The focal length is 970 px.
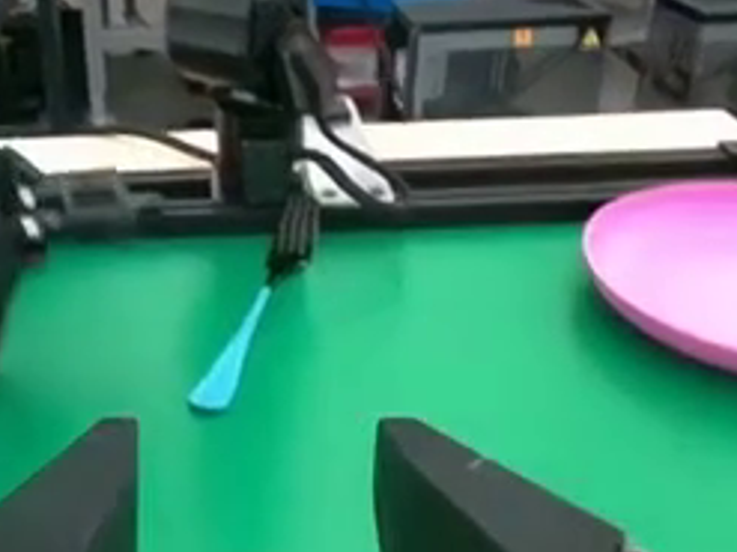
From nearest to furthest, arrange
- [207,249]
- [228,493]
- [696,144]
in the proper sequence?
[228,493] < [207,249] < [696,144]

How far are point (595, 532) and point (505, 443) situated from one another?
0.384m

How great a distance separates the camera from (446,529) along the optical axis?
0.285 ft

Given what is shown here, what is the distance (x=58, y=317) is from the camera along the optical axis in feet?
1.726

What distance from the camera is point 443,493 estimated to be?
87 mm

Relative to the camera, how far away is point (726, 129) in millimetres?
786

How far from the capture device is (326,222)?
0.631m

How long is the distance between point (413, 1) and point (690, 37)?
2.093 feet

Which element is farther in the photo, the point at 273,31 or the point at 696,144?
the point at 696,144

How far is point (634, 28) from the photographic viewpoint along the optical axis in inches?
109.83

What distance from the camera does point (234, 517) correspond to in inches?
15.87

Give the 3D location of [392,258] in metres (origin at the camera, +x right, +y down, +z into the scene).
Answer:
(0.011, -0.011, 0.605)

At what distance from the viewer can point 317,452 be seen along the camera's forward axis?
444 millimetres

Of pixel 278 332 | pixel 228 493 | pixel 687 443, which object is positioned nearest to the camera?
pixel 228 493

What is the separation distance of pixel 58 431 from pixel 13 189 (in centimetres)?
11.7

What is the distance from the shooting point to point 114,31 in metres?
2.737

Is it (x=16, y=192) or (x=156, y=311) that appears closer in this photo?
(x=16, y=192)

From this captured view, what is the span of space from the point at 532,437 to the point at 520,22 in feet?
6.611

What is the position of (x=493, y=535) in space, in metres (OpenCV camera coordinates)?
(0.009, 0.020, 0.079)

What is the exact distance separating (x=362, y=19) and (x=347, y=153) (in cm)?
230.8

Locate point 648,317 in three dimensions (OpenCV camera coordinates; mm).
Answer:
(135, 21, 517)

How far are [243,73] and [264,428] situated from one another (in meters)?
0.216
